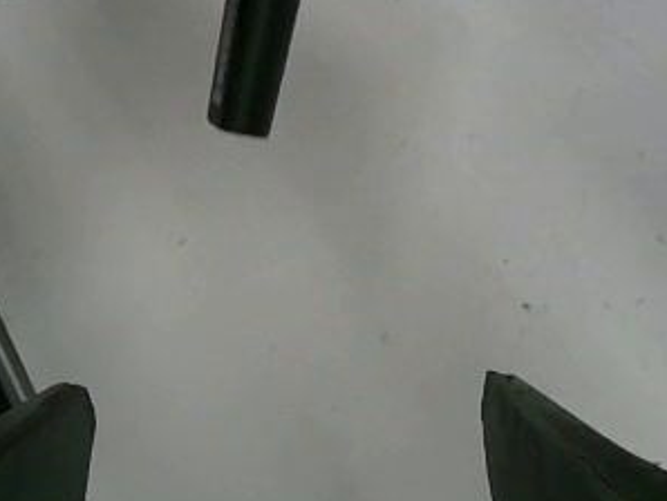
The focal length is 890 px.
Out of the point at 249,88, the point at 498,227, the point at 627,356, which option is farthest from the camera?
the point at 498,227

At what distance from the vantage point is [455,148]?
0.33m

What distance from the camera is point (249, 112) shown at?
19.0 cm

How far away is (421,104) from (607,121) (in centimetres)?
7.2

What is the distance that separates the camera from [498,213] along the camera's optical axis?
31.4 centimetres

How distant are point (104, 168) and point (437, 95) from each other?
18.2 cm

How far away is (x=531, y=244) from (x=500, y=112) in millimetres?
50

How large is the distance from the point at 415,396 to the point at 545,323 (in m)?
0.06

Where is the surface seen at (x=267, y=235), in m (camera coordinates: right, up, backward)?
(-0.028, 0.006, -0.370)

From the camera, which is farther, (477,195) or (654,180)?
(477,195)

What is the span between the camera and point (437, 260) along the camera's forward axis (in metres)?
0.32

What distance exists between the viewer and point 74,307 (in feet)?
1.41

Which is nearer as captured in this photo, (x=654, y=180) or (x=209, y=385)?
(x=654, y=180)

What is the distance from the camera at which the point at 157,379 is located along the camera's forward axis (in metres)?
0.39

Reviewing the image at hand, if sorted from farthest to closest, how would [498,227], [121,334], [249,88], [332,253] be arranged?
[121,334], [332,253], [498,227], [249,88]

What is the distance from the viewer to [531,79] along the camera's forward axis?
316 millimetres

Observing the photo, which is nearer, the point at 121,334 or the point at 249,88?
the point at 249,88

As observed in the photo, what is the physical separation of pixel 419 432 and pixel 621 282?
0.288 ft

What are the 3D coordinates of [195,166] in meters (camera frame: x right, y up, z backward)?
(-0.062, 0.038, -0.399)

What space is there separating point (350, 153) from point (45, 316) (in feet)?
0.62

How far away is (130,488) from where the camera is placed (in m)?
0.39

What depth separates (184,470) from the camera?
374 mm

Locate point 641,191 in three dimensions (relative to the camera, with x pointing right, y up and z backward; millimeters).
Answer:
(99, 19, -288)
